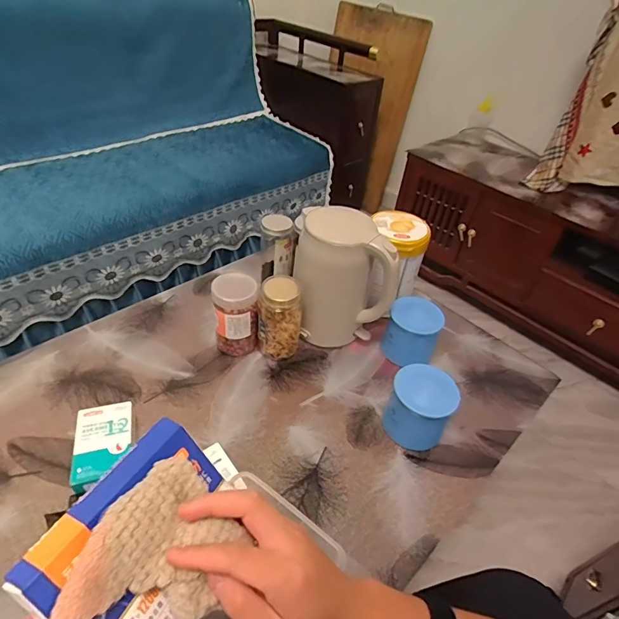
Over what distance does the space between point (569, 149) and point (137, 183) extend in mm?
1388

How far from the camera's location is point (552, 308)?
1445 millimetres

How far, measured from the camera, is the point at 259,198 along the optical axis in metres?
1.567

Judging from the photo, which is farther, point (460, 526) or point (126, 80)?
point (126, 80)

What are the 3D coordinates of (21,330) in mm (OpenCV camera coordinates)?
(-811, 60, 1165)

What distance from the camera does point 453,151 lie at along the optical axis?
1.533m

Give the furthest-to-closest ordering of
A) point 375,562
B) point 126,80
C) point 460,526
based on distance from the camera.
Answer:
1. point 126,80
2. point 460,526
3. point 375,562

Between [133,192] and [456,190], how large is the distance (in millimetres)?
1093

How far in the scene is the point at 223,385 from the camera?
0.742m

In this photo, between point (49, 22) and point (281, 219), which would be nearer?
point (281, 219)

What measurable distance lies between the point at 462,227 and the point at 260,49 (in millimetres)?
1299

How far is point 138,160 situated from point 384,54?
1.115 m

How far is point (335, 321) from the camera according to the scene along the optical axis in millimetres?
788

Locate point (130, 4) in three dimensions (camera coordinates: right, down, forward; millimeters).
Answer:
(-603, -1030, 1399)

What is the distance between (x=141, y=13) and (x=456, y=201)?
1269mm

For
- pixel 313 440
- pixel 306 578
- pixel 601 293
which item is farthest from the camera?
pixel 601 293

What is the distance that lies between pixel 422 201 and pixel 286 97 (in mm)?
762

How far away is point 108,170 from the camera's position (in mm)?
1413

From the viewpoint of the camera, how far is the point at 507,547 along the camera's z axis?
105.6 cm

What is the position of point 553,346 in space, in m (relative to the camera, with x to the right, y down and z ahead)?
(0.907, 0.138, 1.536)

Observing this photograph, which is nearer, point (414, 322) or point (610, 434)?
point (414, 322)

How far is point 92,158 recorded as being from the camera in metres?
1.457

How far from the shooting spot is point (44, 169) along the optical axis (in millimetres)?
1375
